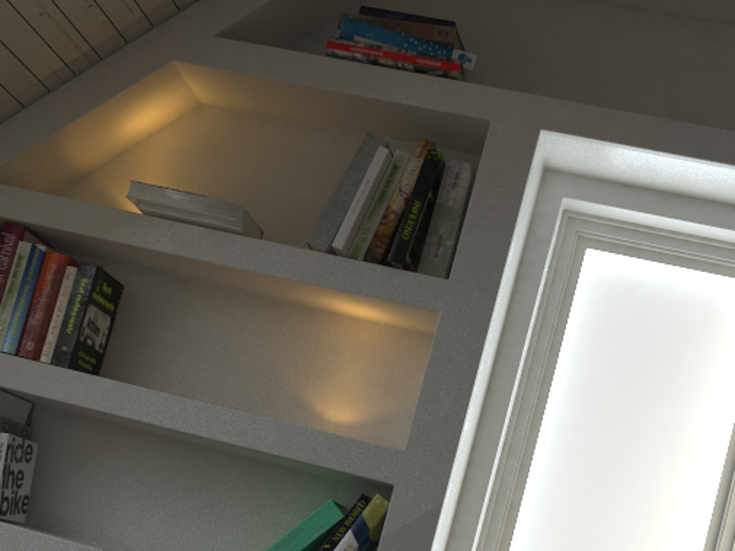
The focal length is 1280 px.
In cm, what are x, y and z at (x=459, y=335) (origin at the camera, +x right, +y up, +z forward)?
(17, -11, 238)

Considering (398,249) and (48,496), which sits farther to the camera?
(48,496)

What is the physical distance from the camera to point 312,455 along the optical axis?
7.76 ft

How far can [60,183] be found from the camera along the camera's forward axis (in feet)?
9.23

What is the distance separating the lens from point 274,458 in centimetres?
247

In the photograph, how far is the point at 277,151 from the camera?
9.07 feet

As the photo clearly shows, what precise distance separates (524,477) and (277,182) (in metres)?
0.81

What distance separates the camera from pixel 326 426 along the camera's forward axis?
2583mm

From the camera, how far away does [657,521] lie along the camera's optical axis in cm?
258

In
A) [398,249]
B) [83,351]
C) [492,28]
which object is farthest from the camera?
[492,28]

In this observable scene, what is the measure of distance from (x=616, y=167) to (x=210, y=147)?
86 centimetres

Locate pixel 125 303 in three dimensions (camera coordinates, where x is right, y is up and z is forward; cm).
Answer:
(-51, -6, 273)

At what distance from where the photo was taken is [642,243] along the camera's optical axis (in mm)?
2674

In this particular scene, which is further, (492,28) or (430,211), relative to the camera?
(492,28)

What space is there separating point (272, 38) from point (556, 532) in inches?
46.6

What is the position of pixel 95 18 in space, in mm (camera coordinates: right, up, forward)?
(-518, 483, 2534)

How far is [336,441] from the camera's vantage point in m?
2.36

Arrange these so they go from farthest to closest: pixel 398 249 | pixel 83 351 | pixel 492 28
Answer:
pixel 492 28
pixel 83 351
pixel 398 249

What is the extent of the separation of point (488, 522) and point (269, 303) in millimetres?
640

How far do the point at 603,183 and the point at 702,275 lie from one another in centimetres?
30

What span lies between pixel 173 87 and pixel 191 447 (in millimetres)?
742

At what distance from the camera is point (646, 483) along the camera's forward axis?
2.60 m
